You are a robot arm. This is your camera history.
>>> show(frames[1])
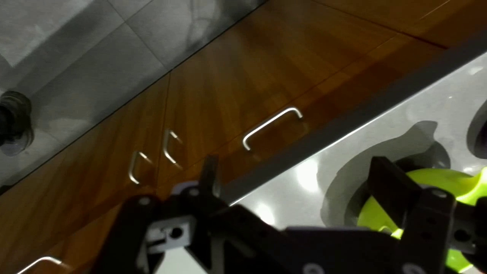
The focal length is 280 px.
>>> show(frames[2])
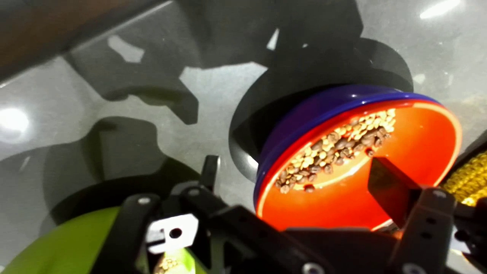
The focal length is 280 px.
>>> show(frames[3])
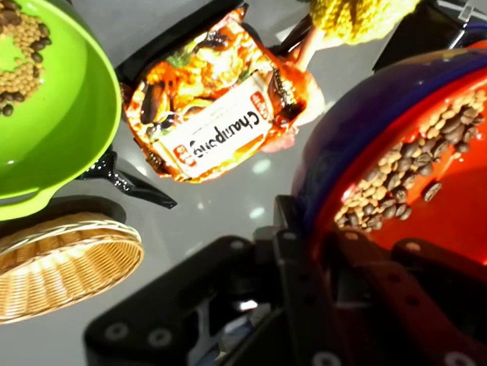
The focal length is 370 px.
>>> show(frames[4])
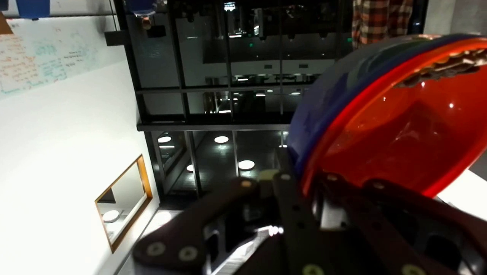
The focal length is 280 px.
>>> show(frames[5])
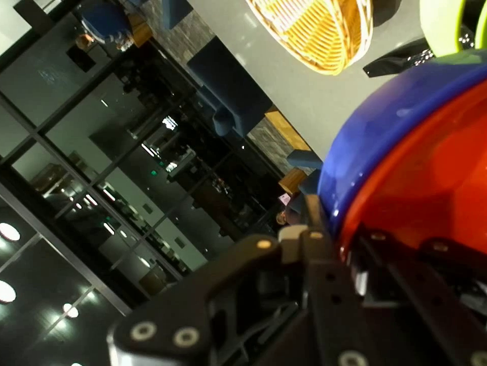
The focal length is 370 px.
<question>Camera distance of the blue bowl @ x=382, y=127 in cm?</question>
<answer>Roughly 12.3 centimeters</answer>
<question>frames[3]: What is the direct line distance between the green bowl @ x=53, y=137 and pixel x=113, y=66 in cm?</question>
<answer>Roughly 8.7 centimeters</answer>
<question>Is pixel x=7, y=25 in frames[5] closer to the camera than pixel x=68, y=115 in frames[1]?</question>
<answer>No</answer>
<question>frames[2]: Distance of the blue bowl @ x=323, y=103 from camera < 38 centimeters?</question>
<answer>Yes</answer>
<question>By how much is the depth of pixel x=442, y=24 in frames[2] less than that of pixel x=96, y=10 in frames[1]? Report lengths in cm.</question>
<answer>90.0 centimeters</answer>
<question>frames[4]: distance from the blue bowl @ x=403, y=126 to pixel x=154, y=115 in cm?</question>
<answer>Roughly 612.0 centimeters</answer>
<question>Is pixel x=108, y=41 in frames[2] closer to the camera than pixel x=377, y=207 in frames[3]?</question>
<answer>Yes</answer>
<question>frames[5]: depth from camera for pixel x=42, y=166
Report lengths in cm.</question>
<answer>Roughly 532.4 centimeters</answer>
